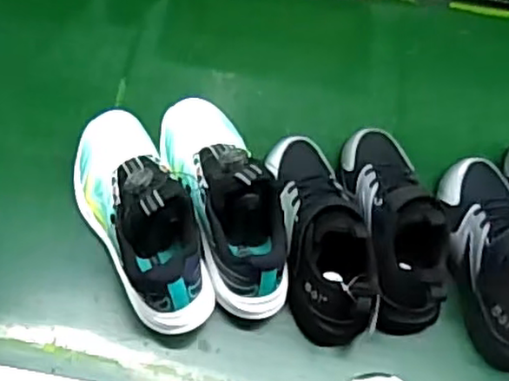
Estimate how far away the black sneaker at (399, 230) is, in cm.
66.0
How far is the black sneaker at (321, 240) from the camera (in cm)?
65.0
